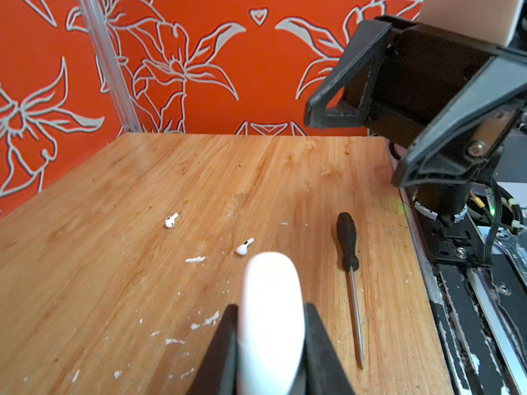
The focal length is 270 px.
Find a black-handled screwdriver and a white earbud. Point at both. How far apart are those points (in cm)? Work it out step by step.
Black-handled screwdriver: pixel (345, 223), depth ≈ 36.9 cm
White earbud: pixel (242, 250), depth ≈ 36.9 cm
Gap in the image plane ≈ 14.7 cm
Depth gap = 36.9 - 36.9 = 0.0 cm
Distance = sqrt(gap in the image plane^2 + depth gap^2) = sqrt(14.7^2 + 0.0^2) = 14.7 cm
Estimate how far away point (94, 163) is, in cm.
63.9
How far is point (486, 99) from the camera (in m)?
0.120
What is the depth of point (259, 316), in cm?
7.4
